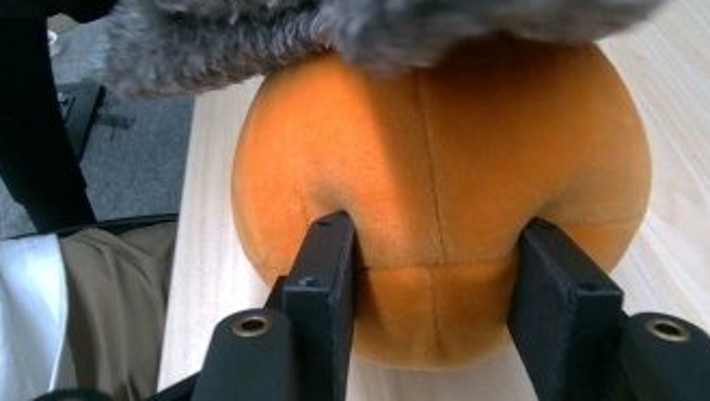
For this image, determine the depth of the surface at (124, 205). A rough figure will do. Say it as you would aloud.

Forty-four inches.

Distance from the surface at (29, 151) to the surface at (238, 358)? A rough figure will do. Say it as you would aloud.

Seventeen inches.

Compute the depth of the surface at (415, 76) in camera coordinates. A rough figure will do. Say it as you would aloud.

Three inches.

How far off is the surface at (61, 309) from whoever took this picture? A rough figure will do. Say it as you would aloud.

Eleven inches.

